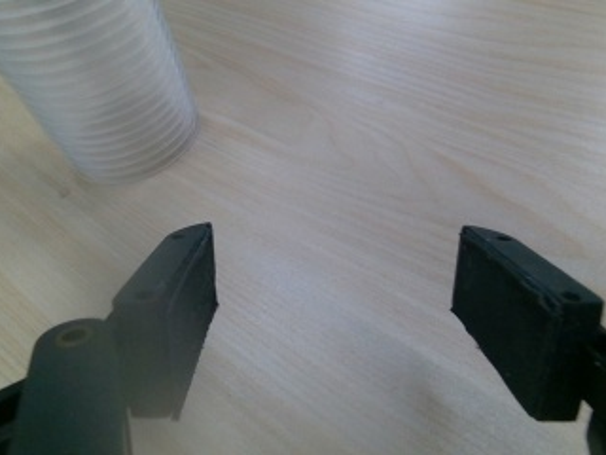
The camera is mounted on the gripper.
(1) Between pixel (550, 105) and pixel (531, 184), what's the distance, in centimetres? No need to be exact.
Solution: 5 cm
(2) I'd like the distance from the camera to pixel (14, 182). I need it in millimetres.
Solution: 204 mm
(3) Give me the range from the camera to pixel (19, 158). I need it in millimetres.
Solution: 215 mm
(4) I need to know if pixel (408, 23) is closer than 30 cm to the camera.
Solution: Yep
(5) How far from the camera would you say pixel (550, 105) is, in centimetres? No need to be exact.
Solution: 20 cm
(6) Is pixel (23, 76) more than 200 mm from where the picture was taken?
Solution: Nope
